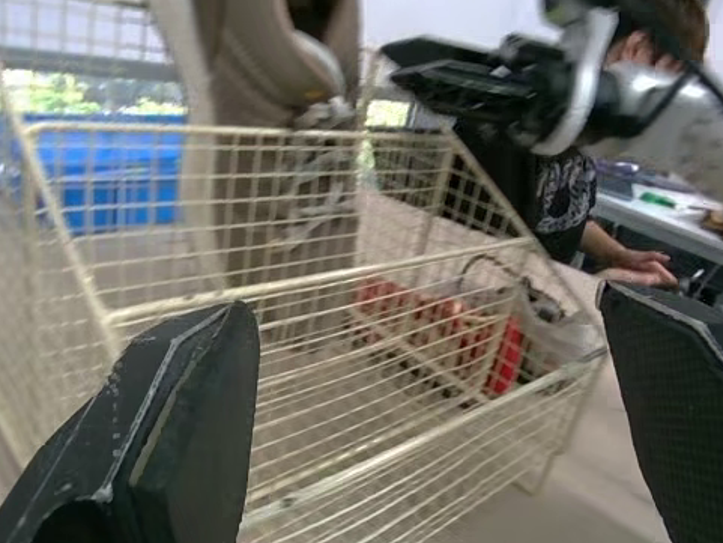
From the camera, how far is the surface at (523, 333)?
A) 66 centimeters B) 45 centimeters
B
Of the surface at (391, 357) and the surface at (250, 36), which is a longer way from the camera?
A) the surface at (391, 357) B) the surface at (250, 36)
A
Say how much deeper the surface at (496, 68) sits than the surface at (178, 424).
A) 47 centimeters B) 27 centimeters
B
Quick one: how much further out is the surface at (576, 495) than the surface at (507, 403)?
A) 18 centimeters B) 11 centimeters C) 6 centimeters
C
